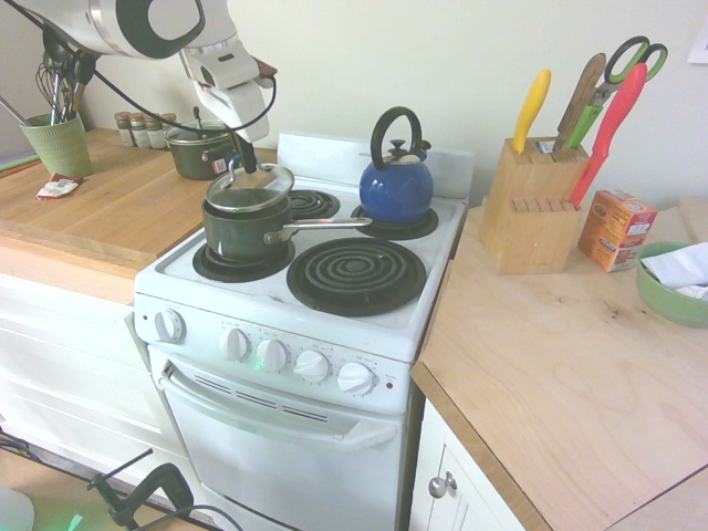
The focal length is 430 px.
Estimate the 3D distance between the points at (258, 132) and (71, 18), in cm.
24.2
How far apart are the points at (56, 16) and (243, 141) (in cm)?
26.7
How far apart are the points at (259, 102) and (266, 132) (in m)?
0.041
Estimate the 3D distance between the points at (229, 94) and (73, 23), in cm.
18.6
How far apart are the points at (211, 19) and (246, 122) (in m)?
0.129
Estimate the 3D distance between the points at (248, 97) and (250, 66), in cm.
3.8
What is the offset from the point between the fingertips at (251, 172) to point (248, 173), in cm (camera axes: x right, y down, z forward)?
-0.3, 0.4, -1.2
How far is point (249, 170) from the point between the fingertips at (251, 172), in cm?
1.4
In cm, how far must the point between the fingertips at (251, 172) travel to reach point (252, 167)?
1.6
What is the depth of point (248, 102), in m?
0.574
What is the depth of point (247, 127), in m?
0.588
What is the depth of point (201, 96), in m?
0.703
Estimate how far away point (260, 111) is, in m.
0.588
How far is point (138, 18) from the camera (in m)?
0.461
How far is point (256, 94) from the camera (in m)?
0.577
